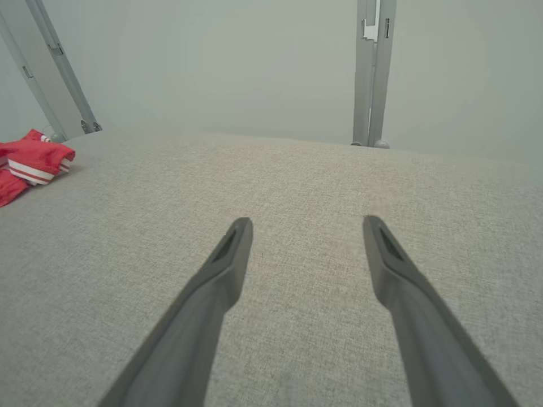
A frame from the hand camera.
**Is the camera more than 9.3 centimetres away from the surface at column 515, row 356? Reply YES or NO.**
YES.

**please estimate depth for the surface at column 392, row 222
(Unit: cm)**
23.9 centimetres.

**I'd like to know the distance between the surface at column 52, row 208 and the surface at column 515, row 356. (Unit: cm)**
44.4 centimetres.

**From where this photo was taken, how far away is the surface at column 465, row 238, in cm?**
21.4 centimetres.

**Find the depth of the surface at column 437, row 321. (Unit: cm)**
6.2 centimetres.

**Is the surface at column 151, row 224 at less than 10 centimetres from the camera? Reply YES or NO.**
NO.

